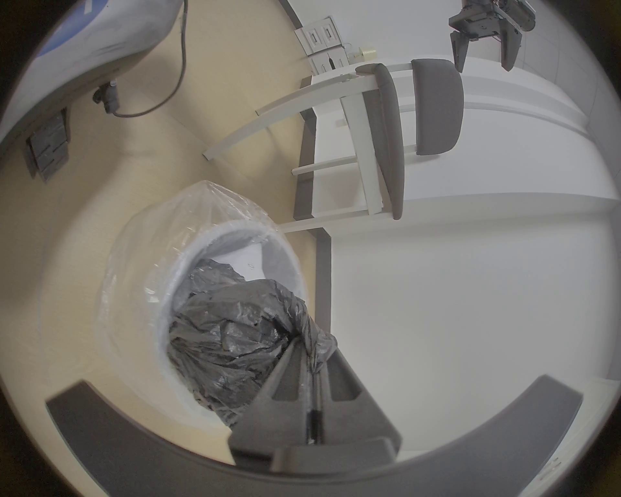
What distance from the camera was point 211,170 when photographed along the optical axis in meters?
0.380

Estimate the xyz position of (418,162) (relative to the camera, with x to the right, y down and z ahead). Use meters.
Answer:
(0.479, -0.387, 0.612)

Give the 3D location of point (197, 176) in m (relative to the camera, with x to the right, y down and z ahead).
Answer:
(-0.276, -0.177, 0.340)

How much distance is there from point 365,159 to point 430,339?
82.0cm

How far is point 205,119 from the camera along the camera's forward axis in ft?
1.128

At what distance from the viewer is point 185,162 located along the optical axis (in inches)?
12.09

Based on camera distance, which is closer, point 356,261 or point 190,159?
point 190,159

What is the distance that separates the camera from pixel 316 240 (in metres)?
1.026

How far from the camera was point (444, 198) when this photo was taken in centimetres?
54.7

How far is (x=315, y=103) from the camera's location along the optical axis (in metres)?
0.244

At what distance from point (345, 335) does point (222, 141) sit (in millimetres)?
922

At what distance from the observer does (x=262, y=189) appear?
1.937 ft

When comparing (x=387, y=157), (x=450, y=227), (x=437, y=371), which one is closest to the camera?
(x=387, y=157)

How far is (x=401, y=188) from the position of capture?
0.346m

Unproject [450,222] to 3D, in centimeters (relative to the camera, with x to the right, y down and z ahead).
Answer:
(73.8, -14.4, 72.4)

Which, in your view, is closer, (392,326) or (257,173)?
(257,173)

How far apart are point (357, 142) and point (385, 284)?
2.271 feet

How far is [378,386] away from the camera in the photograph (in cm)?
65.0

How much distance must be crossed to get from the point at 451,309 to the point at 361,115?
34.18 inches

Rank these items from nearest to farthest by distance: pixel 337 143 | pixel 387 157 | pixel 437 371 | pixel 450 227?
pixel 387 157
pixel 437 371
pixel 450 227
pixel 337 143

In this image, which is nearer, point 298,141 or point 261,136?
point 261,136

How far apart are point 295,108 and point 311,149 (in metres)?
0.720

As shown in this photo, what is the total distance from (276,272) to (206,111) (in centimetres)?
49.8
